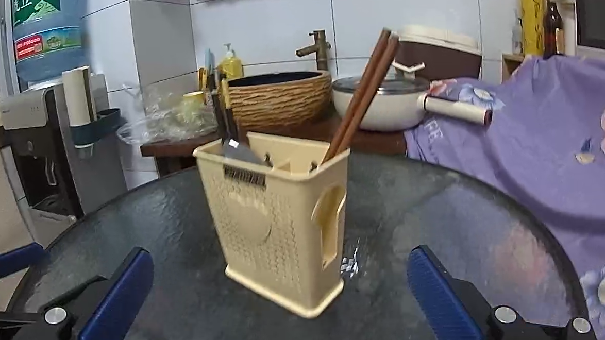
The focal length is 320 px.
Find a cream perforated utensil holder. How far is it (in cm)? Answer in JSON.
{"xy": [280, 218], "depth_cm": 25.6}
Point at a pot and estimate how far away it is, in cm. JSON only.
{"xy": [397, 106], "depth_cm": 74.7}
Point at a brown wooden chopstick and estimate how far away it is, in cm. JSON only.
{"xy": [377, 53], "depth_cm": 24.2}
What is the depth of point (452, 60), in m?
0.85
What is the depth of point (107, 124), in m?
0.89
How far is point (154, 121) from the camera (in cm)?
96.2
